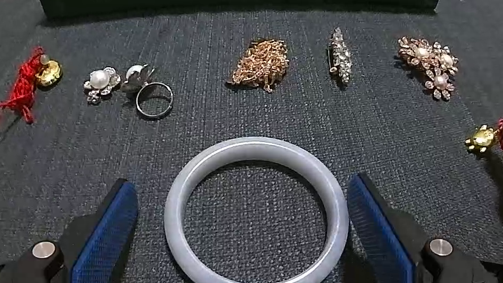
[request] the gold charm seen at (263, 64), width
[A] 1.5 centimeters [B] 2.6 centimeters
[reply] B
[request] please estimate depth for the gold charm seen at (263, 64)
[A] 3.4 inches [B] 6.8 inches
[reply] B
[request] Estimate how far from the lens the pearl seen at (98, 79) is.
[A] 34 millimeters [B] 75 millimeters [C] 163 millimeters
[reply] C
